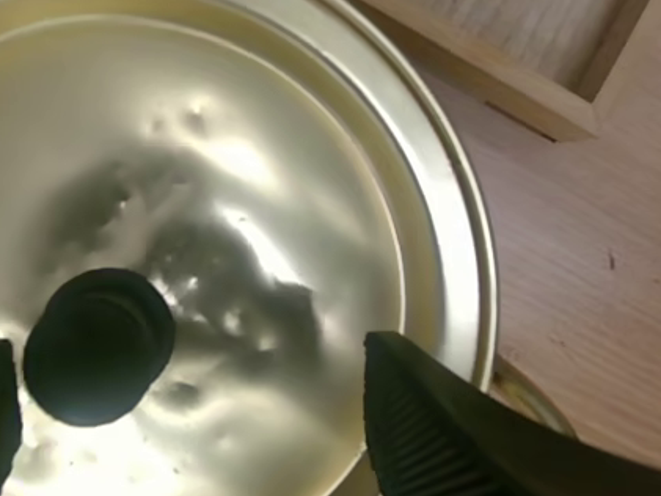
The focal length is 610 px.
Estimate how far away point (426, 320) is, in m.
0.14
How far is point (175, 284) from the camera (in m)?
0.13
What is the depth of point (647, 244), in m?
0.22
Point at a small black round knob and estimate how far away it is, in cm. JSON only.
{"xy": [98, 347], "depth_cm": 10.7}
